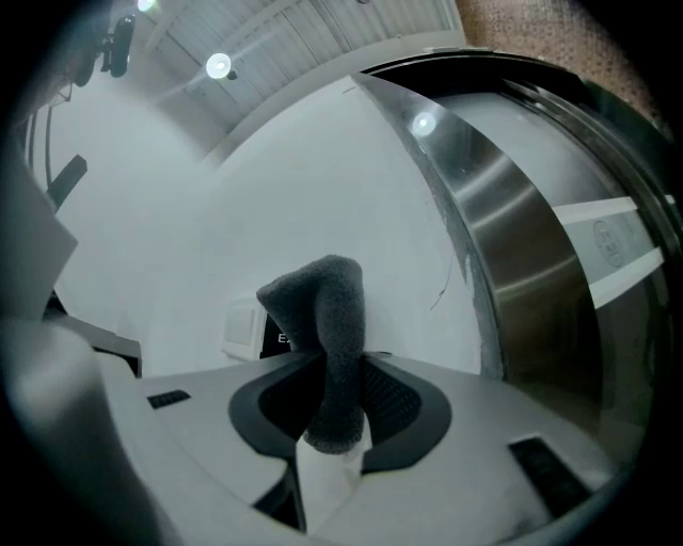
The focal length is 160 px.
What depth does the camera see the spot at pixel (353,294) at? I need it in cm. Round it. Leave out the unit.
10

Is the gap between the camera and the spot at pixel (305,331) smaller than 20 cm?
yep

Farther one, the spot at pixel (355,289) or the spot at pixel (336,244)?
spot at pixel (336,244)

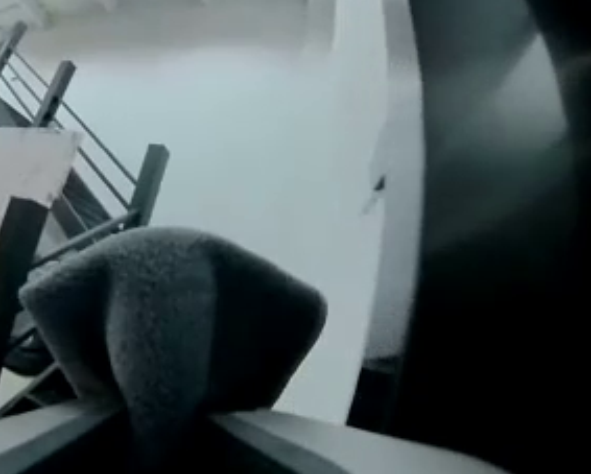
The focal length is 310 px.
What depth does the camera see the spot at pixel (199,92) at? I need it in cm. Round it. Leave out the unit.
378

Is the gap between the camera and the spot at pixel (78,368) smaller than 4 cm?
nope

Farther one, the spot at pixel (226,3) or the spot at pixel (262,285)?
spot at pixel (226,3)

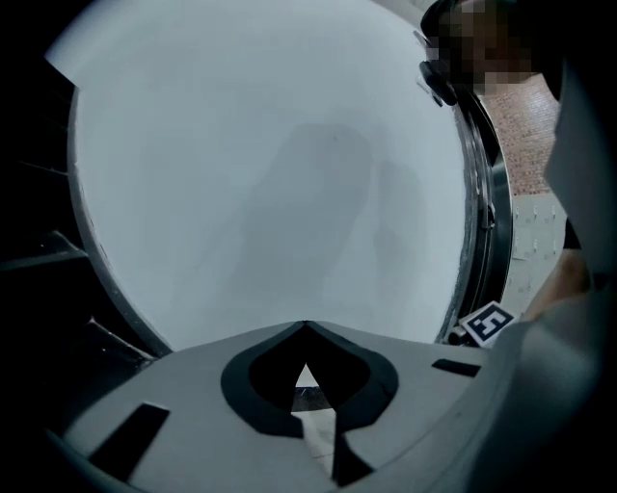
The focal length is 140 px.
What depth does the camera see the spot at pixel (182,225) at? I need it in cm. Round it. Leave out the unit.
21

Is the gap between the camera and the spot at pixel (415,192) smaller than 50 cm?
yep

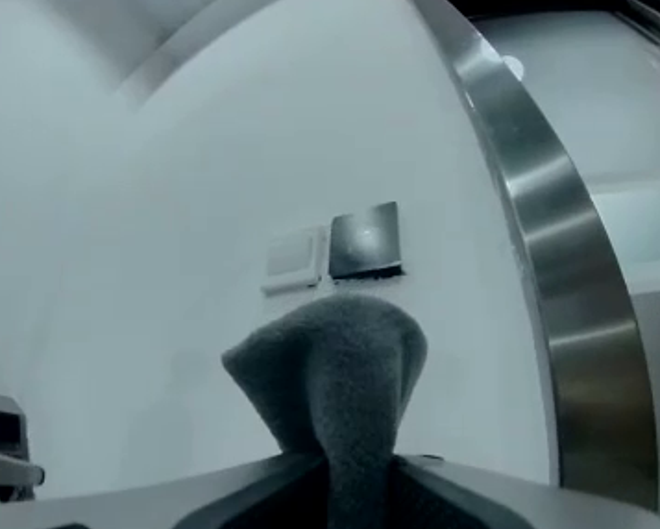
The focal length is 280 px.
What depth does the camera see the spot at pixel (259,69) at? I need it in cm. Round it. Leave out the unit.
93

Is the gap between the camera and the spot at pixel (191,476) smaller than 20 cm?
nope

